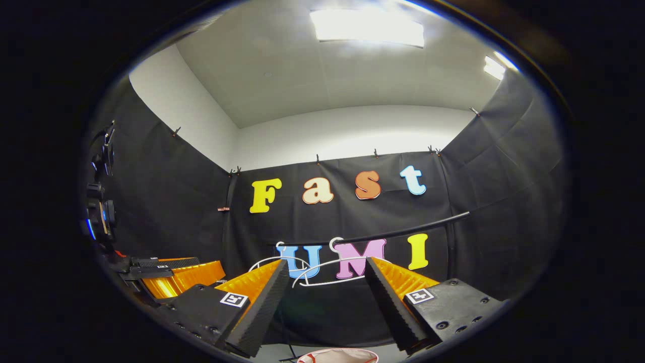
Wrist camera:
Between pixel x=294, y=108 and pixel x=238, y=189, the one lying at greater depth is pixel x=294, y=108.
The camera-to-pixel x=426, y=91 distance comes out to 5.7 feet.
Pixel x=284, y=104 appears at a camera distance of 6.4 feet.
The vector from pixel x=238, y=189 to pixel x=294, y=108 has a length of 5.1 feet.
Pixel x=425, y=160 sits 4.0 feet from the camera.
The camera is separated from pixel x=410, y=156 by 4.2 feet.
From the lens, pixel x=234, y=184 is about 4.2 feet away.
